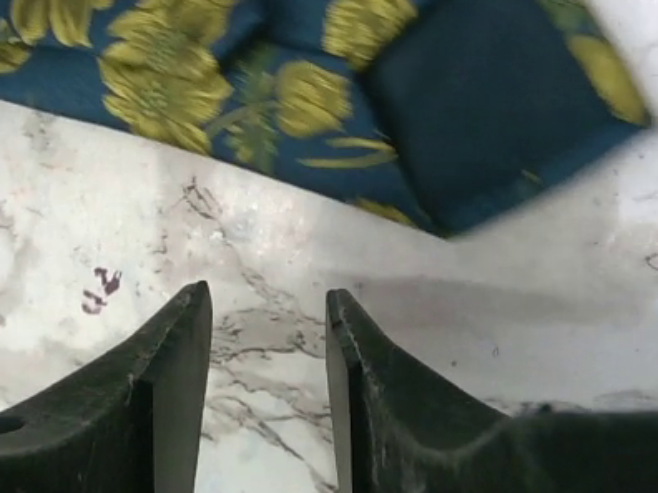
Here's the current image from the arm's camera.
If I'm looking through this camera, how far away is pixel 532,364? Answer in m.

Depth: 0.165 m.

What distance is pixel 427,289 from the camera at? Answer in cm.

Somewhere near 16.9 cm.

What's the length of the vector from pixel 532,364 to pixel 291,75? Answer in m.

My estimate is 0.092 m.

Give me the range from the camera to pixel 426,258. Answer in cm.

Around 16.7 cm.

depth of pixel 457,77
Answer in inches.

It's 5.6 in away.

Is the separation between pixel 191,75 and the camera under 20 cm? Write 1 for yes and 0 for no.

1

